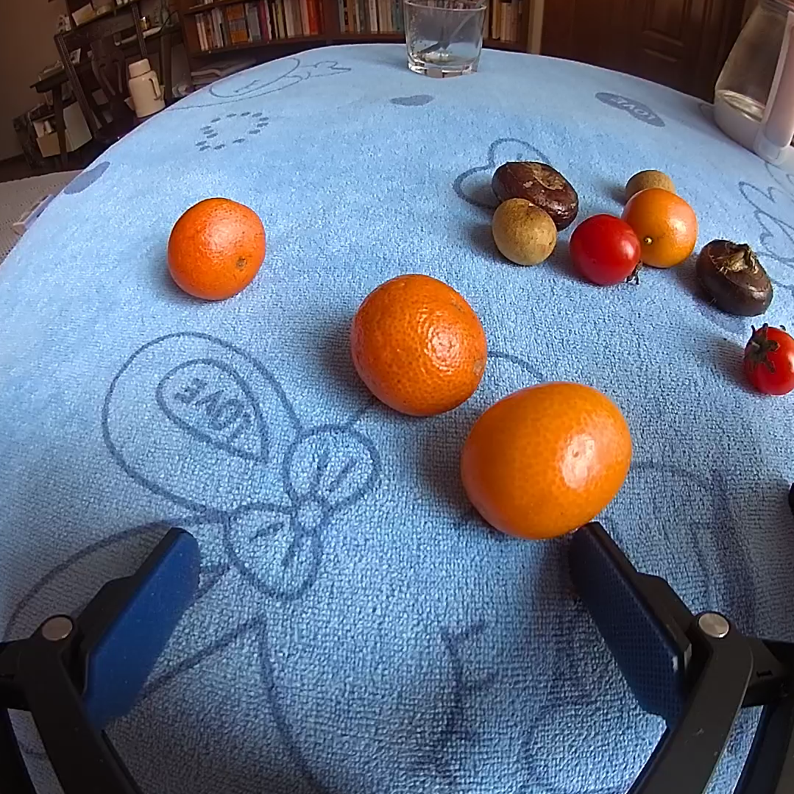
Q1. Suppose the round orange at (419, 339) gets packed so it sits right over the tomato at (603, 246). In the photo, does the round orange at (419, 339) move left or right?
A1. right

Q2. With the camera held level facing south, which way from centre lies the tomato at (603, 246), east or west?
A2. west

